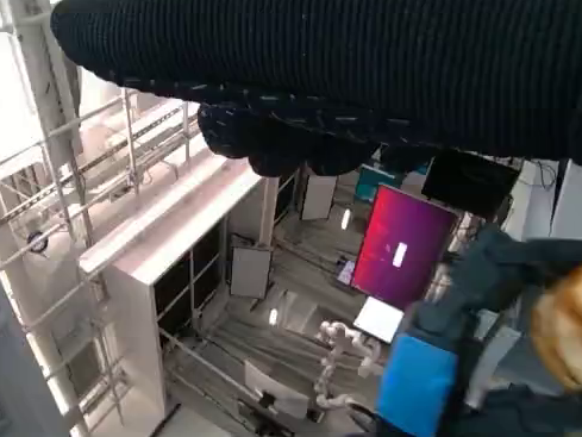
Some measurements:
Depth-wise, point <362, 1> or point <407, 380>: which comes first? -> Point <362, 1>
